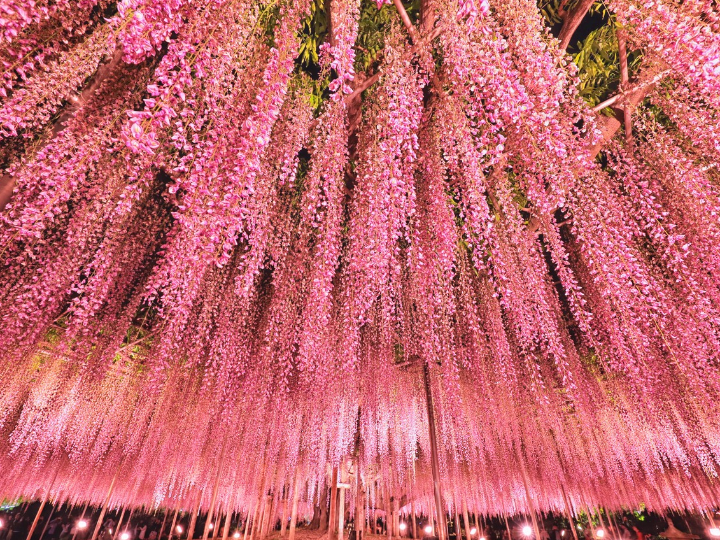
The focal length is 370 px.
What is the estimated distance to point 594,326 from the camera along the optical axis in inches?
193

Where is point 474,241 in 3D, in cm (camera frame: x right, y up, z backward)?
(123, 30, -396)

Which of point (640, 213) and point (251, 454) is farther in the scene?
point (251, 454)

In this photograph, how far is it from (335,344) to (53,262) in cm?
310

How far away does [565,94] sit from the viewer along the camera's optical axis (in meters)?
2.94

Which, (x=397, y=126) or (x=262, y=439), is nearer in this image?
(x=397, y=126)

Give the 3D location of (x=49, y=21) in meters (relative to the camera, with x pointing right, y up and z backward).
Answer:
(-1.88, 1.50, -2.33)

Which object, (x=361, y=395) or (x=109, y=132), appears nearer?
(x=109, y=132)

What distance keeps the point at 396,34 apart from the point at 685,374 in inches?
186

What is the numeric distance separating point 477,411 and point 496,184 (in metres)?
5.80

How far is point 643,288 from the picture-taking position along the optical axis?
11.9 feet

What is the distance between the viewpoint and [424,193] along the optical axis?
3.77 m

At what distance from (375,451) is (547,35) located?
9.66 metres

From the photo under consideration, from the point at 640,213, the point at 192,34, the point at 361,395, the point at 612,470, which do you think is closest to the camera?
the point at 192,34

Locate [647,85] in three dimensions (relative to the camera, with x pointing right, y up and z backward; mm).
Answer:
(2537, 1619, -3256)

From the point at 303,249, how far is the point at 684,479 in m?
13.3

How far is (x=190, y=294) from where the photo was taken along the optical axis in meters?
3.32

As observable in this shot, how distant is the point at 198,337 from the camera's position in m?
4.28

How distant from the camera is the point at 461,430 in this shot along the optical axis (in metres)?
7.44

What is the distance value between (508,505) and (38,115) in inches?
634

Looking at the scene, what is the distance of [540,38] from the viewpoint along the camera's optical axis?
9.37 feet

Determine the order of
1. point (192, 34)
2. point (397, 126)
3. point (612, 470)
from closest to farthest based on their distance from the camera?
1. point (192, 34)
2. point (397, 126)
3. point (612, 470)

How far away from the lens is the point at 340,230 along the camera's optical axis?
355 centimetres
